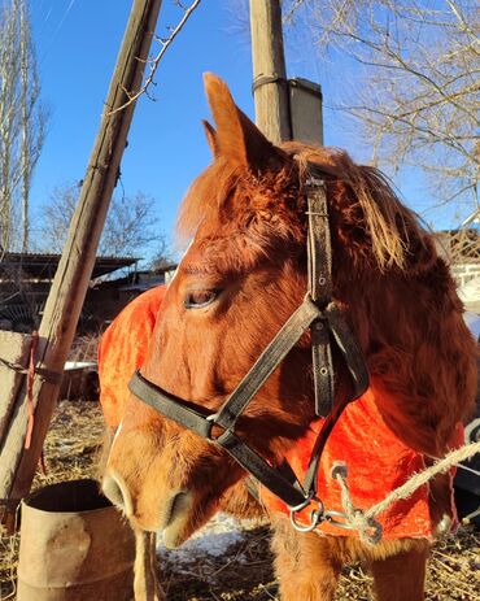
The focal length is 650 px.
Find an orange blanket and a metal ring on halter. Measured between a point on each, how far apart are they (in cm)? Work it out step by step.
Orange blanket: at (343, 443), depth ~ 105.3 cm
Metal ring on halter: at (313, 514), depth ~ 98.7 cm
Offset across the image ~ 10.9 cm
Depth offset = 105.3 - 98.7 = 6.6 cm
Distance = sqrt(offset across the image**2 + depth offset**2) = sqrt(10.9**2 + 6.6**2) = 12.7 cm
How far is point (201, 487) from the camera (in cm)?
85.5
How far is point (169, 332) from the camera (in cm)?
87.0
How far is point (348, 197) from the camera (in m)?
0.893
